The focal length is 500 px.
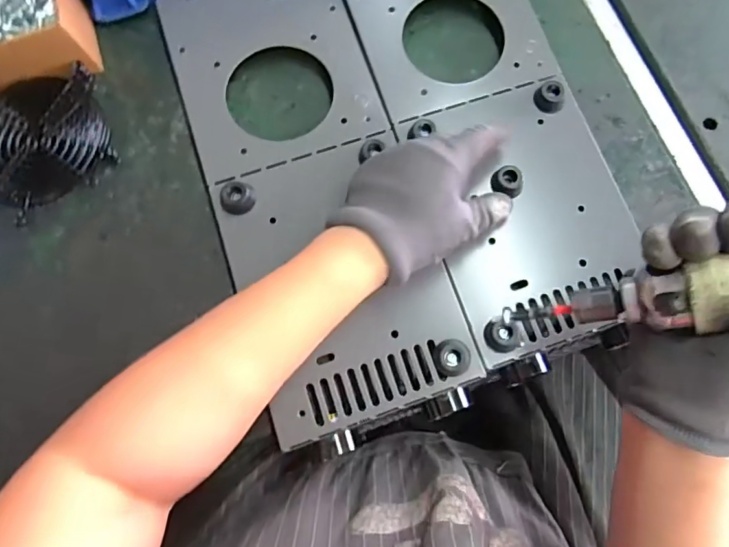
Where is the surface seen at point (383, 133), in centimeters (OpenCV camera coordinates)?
(1.7, -11.2, 39.8)

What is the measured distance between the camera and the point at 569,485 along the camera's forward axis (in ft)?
1.409

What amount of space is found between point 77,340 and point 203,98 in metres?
0.210

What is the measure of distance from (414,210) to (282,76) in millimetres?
202

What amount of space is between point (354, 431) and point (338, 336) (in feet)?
0.234

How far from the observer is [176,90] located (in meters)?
0.438

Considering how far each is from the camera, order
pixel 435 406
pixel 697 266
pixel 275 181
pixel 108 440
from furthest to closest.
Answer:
pixel 275 181
pixel 435 406
pixel 108 440
pixel 697 266

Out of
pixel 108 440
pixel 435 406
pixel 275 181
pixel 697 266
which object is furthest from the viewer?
pixel 275 181

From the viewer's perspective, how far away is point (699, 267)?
21.2 centimetres

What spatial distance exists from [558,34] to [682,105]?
0.124m

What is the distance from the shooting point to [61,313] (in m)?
0.402

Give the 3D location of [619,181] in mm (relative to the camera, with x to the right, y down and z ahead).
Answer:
(209, -76, 389)

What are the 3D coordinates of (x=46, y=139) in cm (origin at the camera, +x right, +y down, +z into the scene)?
(-24.2, -10.4, 41.1)

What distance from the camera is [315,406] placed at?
0.352 m

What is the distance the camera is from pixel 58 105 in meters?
0.417

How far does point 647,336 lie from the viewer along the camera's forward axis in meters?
0.240

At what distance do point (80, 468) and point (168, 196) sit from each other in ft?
0.729

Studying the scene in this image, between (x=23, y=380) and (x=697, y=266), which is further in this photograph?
(x=23, y=380)

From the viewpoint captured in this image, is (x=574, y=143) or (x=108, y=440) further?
(x=574, y=143)

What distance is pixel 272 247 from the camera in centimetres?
38.7

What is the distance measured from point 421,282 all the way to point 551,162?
0.476ft

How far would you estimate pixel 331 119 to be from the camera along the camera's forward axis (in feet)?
1.333

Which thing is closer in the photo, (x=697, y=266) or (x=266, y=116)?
(x=697, y=266)
